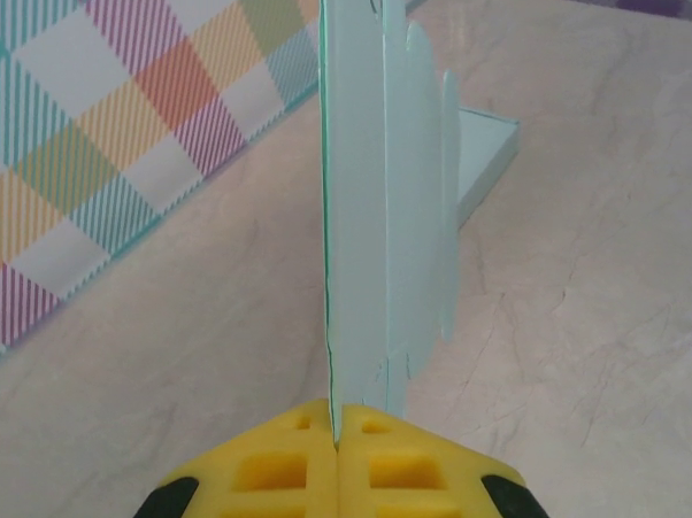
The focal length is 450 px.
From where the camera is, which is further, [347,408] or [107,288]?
[107,288]

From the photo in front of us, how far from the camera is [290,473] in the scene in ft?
0.24

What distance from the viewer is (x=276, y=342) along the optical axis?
0.48m

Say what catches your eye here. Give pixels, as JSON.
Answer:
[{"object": "paper box", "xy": [382, 210]}]

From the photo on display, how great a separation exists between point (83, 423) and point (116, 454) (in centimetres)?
6.4

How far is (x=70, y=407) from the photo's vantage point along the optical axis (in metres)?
0.49

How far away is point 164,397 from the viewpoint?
1.549 feet

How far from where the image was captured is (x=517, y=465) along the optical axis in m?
0.36

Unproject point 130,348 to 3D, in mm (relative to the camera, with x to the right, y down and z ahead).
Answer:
(-252, 105, 520)

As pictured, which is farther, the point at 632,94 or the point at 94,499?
the point at 632,94

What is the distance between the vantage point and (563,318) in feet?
1.37

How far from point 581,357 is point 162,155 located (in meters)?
0.56

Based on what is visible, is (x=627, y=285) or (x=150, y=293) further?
(x=150, y=293)

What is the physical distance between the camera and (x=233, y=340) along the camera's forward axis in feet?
1.61

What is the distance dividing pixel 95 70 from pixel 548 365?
0.57 metres

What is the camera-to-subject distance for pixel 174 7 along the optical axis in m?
0.54

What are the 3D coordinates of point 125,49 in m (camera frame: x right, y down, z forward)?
(-0.259, -0.247, 0.520)

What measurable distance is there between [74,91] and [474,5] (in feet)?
2.01
